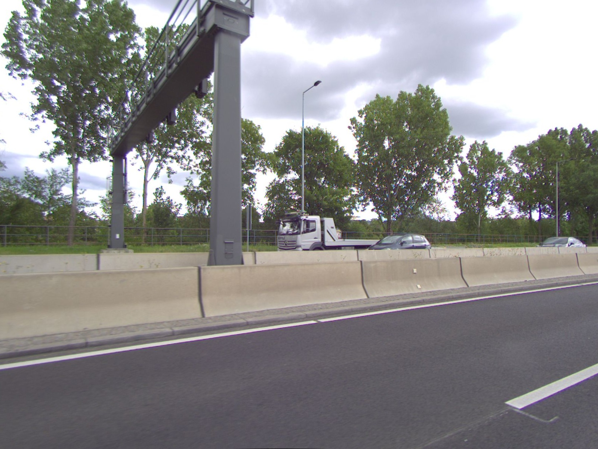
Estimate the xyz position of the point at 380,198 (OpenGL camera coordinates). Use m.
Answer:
(9.58, 3.01, -44.01)

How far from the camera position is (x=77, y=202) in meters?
26.8

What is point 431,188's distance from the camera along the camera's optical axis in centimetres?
4671

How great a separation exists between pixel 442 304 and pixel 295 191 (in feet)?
95.6

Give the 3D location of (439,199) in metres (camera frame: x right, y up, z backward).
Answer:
(20.05, 3.47, -53.59)

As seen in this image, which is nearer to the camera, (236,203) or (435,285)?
(236,203)

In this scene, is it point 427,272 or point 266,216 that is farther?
point 266,216

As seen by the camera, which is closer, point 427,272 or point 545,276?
point 427,272

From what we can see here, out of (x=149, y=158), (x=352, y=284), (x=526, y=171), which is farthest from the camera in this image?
(x=526, y=171)

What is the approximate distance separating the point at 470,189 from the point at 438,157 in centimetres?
1444

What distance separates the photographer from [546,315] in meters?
6.65

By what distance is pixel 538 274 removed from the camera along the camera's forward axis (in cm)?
1187

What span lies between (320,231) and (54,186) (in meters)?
20.9

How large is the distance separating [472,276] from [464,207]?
52.1 m

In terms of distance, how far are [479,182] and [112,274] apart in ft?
186

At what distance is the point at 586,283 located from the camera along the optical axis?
11.2 metres

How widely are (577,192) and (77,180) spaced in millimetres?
65337

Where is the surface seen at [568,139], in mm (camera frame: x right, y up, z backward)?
(44671, 13600, -63314)

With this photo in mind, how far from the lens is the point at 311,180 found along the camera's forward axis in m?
35.8

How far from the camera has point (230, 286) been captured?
604 cm

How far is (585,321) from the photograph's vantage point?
20.9ft

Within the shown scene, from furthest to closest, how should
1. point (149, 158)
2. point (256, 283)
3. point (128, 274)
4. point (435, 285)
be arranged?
1. point (149, 158)
2. point (435, 285)
3. point (256, 283)
4. point (128, 274)

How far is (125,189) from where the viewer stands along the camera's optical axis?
1920cm
